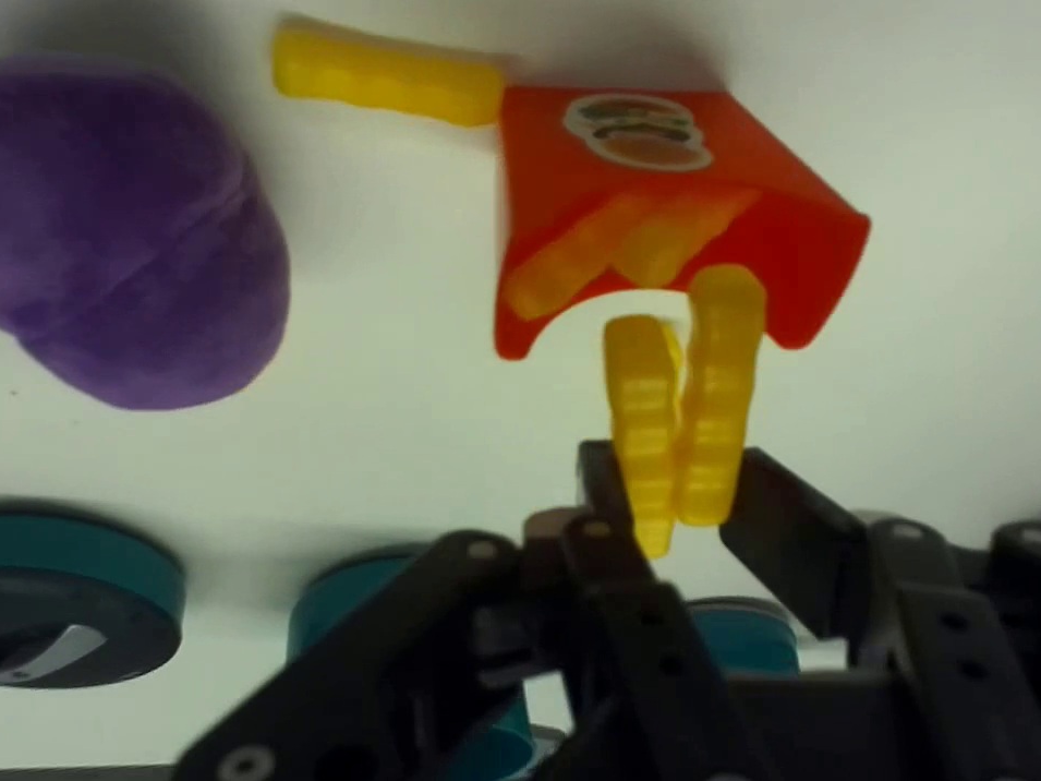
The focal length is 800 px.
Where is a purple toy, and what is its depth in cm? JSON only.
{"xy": [85, 216], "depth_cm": 15.1}
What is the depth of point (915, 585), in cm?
10.5
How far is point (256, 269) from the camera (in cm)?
18.2
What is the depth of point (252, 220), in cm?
18.0
